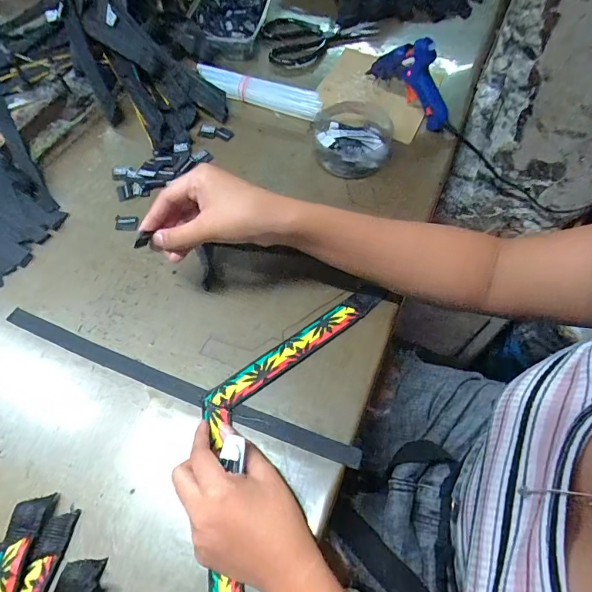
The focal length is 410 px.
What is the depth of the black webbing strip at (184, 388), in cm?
38.4
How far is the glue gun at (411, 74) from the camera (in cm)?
52.1
